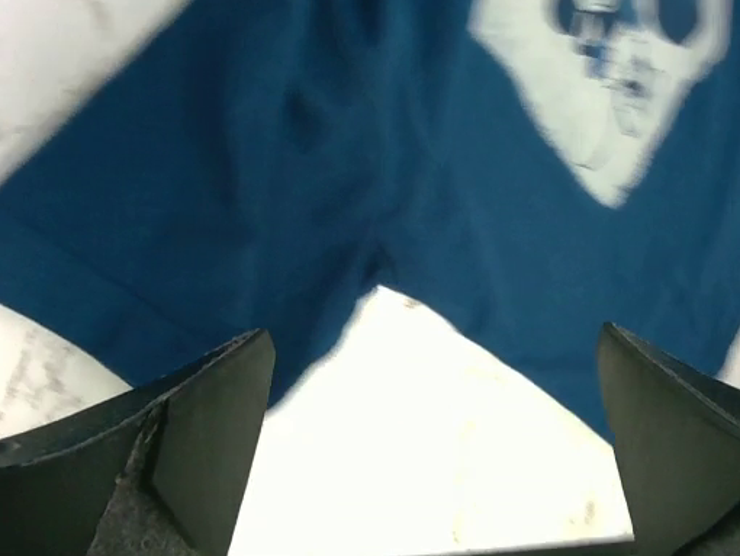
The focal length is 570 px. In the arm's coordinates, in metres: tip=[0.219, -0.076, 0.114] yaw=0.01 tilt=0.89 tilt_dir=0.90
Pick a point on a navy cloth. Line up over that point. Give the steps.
Navy cloth: pixel (315, 142)
Spot straight below the gripper: (276, 274)
Gap right in the picture ≈ 0.020 m
Gap up in the picture ≈ 0.051 m
Picture right, in the arm's axes = (cos(yaw), sin(yaw)) = (cos(0.01), sin(0.01)) = (1.000, 0.010)
Picture up, in the arm's axes = (-sin(yaw), cos(yaw)) = (-0.010, 1.000)
Move = gap right × picture right + gap up × picture up = 0.020 × (1.000, 0.010) + 0.051 × (-0.010, 1.000) = (0.019, 0.051) m
Target = tip + move = (0.219, -0.076) + (0.019, 0.051) = (0.238, -0.025) m
Length of the move = √(0.019² + 0.051²) = 0.054 m
Lined up before moving (within 0.02 m)? 0.054 ≥ 0.02, so no
